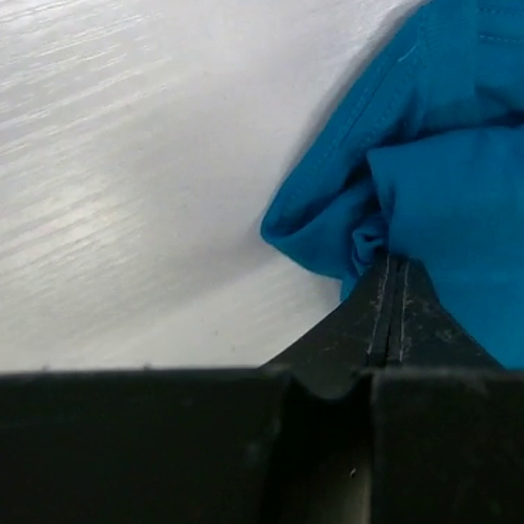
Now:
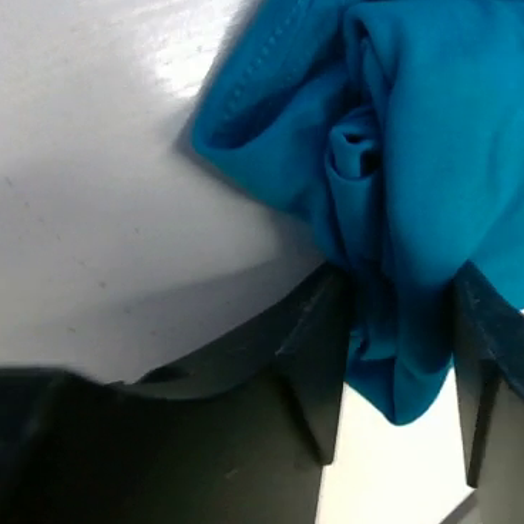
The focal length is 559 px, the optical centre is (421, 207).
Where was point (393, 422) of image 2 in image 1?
hidden
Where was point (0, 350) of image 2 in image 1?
[161, 361]
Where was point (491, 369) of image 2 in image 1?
on the gripper
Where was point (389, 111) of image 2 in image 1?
[393, 229]
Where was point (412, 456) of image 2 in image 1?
hidden
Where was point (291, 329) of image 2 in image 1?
on the gripper
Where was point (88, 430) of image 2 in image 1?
on the gripper
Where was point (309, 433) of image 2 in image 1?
on the gripper
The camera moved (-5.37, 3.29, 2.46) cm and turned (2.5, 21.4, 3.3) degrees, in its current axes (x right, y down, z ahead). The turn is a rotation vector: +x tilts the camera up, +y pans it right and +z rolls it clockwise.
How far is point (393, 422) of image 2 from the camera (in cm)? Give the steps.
Same point in image 1: hidden, so can't triangulate
Depth by eye: about 15.6 cm
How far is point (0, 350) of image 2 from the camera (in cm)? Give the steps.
Same point in image 1: (161, 361)
Lens distortion: too large to triangulate
Depth by eye: about 10.1 cm
